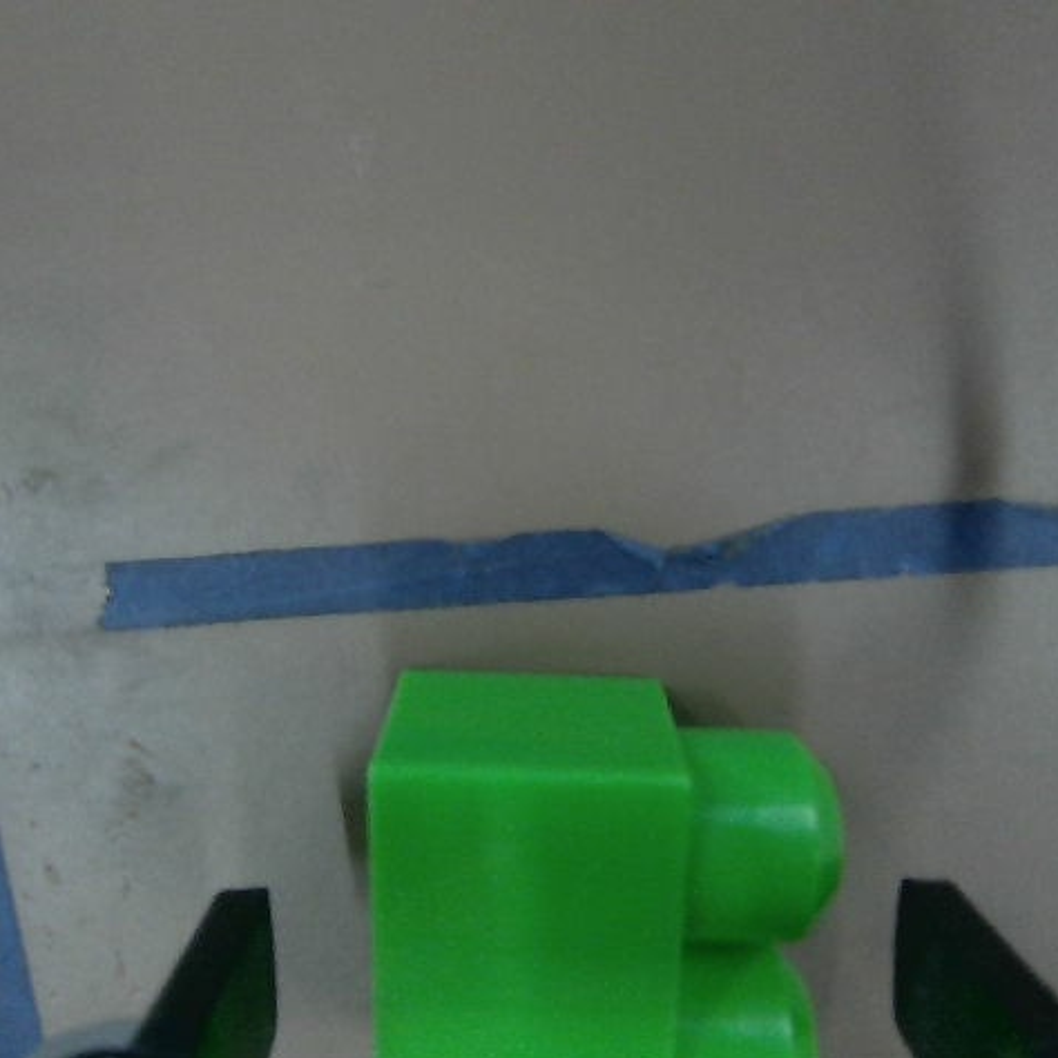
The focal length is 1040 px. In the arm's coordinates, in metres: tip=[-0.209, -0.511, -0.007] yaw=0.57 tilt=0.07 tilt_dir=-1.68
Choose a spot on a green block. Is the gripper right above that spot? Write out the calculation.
Green block: pixel (565, 880)
Going straight down, the gripper lands at: (578, 909)
Gap right in the picture ≈ -0.002 m
Gap up in the picture ≈ 0.024 m
Picture right, in the arm's axes = (cos(yaw), sin(yaw)) = (cos(0.57), sin(0.57)) = (0.842, 0.540)
Picture up, in the arm's axes = (-sin(yaw), cos(yaw)) = (-0.540, 0.842)
Move = gap right × picture right + gap up × picture up = -0.002 × (0.842, 0.540) + 0.024 × (-0.540, 0.842) = (-0.015, 0.019) m
New position = tip + move = (-0.209, -0.511) + (-0.015, 0.019) = (-0.224, -0.492) m
Length of the move = √((-0.015)² + 0.019²) = 0.024 m
Lined up (within 0.02 m)? 0.024 ≥ 0.02, so no
